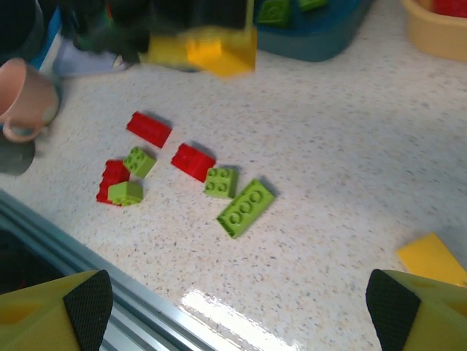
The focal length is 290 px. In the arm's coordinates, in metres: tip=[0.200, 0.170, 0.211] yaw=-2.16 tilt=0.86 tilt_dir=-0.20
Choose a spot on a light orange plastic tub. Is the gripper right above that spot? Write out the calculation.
Light orange plastic tub: at (438, 36)
Where the gripper would land: (326, 275)
Gap right in the picture ≈ 0.119 m
Gap up in the picture ≈ 0.193 m
Picture right, in the arm's axes = (cos(yaw), sin(yaw)) = (cos(-2.16), sin(-2.16)) = (-0.556, -0.831)
Picture up, in the arm's axes = (-sin(yaw), cos(yaw)) = (0.831, -0.556)
Move = gap right · picture right + gap up · picture up = 0.119 · (-0.556, -0.831) + 0.193 · (0.831, -0.556) = (0.094, -0.206) m
New position = tip + move = (0.200, 0.170) + (0.094, -0.206) = (0.294, -0.036) m
Distance to move = √(0.094² + (-0.206)²) = 0.226 m
Lined up (within 0.02 m)? 0.226 ≥ 0.02, so no
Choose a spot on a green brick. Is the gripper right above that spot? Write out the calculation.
Green brick: at (255, 199)
Where the gripper would land: (326, 275)
Gap right in the picture ≈ -0.065 m
Gap up in the picture ≈ 0.079 m
Picture right, in the arm's axes = (cos(yaw), sin(yaw)) = (cos(-2.16), sin(-2.16)) = (-0.556, -0.831)
Picture up, in the arm's axes = (-sin(yaw), cos(yaw)) = (0.831, -0.556)
Move = gap right · picture right + gap up · picture up = -0.065 · (-0.556, -0.831) + 0.079 · (0.831, -0.556) = (0.102, 0.010) m
New position = tip + move = (0.200, 0.170) + (0.102, 0.010) = (0.302, 0.180) m
Distance to move = √(0.102² + 0.010²) = 0.102 m
Lined up (within 0.02 m)? 0.102 ≥ 0.02, so no
